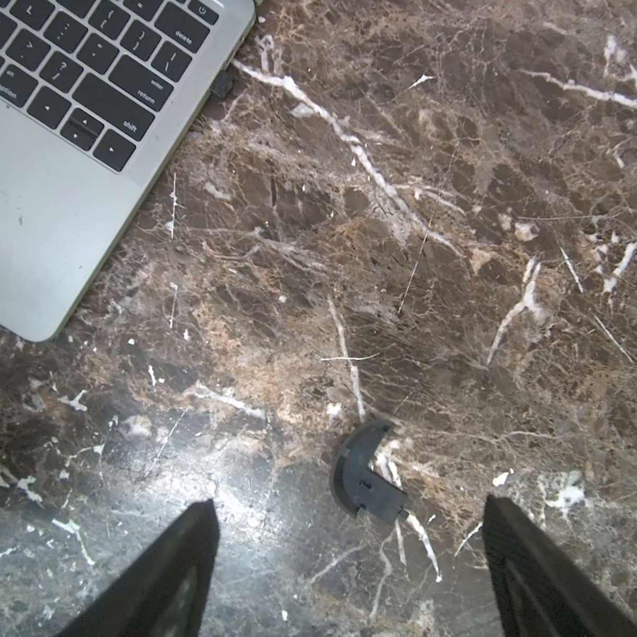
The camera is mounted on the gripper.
Gripper fingertips to the dark grey half-round cover at (366, 476), straight line: more than 0.2 m?
[1] Yes
[2] No
=> 2
Choose down or up: on screen, which way is the receiver from the dark grey half-round cover at (366, 476)?
[1] down
[2] up
=> 2
Please indicate whether the gripper jaws are to the right or left of the receiver in the image.
[1] left
[2] right
=> 2
